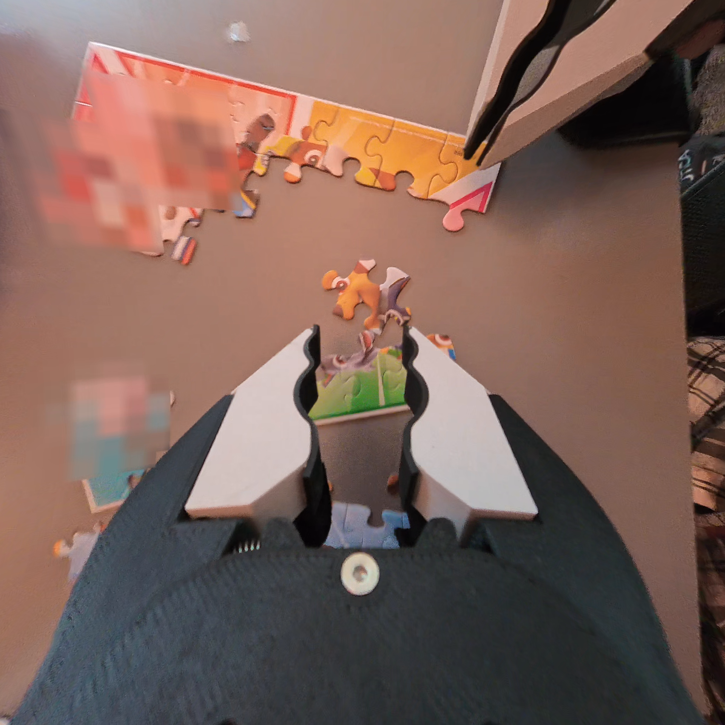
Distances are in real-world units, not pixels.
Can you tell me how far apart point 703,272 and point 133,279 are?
16.65 inches

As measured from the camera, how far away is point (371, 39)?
0.177 meters

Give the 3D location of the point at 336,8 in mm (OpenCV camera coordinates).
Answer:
(-15, -207, 178)

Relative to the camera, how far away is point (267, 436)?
0.079 metres

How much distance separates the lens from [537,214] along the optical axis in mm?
172

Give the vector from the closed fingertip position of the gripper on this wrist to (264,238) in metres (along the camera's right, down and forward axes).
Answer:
(-0.060, -0.061, 0.035)

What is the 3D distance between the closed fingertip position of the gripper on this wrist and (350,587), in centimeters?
11.5

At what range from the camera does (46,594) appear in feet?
0.678

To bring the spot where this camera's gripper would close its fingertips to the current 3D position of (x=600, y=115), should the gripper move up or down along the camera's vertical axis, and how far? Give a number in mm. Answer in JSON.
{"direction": "up", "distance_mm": 116}

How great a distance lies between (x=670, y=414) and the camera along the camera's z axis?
16.8 centimetres

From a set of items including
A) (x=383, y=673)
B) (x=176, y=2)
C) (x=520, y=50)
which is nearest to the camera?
(x=383, y=673)

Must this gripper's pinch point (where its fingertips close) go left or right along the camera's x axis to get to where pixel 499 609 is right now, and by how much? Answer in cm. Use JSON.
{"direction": "right", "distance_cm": 2.0}

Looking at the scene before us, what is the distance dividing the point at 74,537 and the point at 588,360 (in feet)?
1.127

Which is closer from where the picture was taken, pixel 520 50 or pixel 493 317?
pixel 520 50

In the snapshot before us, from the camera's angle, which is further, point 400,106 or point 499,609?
point 400,106

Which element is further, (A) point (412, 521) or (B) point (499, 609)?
(A) point (412, 521)

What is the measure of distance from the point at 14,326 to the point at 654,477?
1.333 ft

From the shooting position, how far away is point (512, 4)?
0.114 meters

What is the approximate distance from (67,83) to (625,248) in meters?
0.354

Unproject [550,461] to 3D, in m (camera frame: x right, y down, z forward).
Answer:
(0.045, 0.024, 0.072)

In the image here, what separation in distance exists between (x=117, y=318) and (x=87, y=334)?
2.4 cm

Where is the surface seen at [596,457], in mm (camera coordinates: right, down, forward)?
(133, 54, 173)

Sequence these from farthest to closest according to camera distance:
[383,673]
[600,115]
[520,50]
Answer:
1. [600,115]
2. [520,50]
3. [383,673]

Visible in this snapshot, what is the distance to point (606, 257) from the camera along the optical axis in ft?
0.555

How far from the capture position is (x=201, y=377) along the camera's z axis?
193 millimetres

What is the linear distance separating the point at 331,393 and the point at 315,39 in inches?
8.27

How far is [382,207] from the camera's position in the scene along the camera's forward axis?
0.180m
